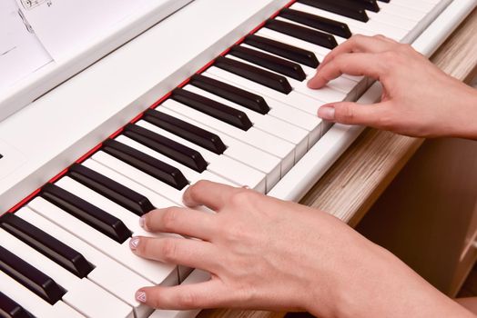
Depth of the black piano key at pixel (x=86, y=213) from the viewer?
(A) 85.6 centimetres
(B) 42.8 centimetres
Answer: A
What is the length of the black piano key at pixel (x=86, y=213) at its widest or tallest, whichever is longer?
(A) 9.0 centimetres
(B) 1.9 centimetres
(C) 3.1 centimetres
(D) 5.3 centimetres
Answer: A
